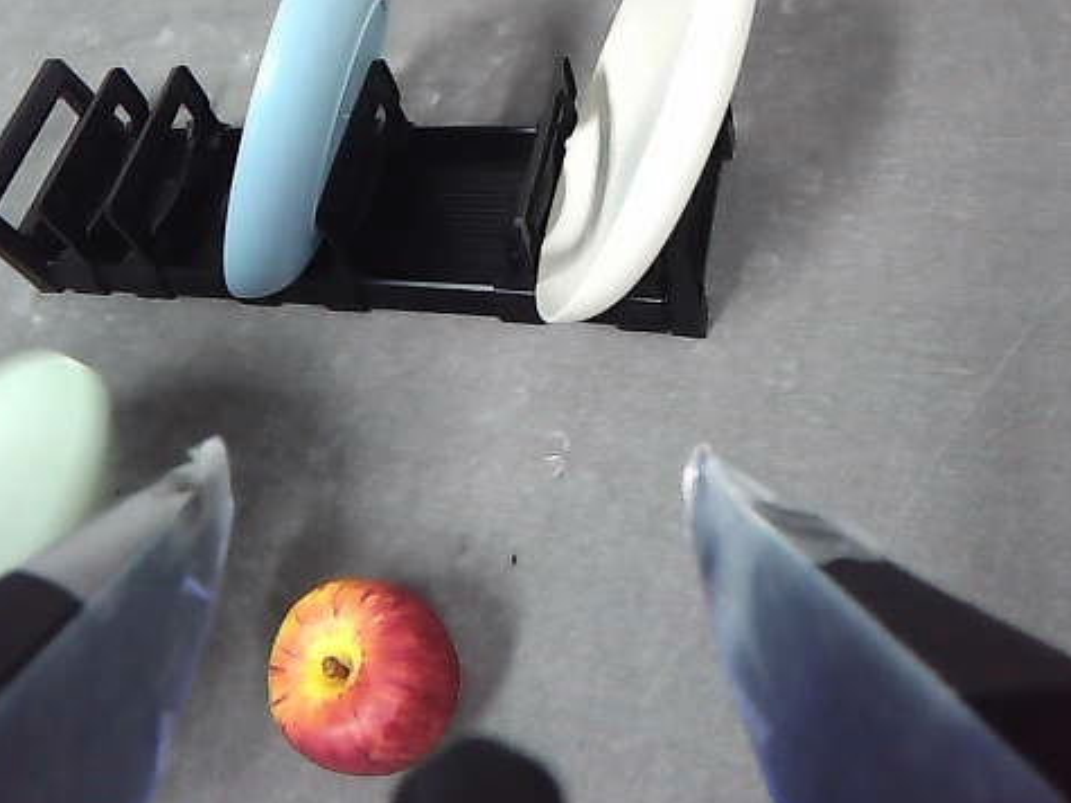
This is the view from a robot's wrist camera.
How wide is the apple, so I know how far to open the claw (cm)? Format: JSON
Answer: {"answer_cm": 7.3}
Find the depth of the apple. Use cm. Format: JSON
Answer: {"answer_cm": 37.1}
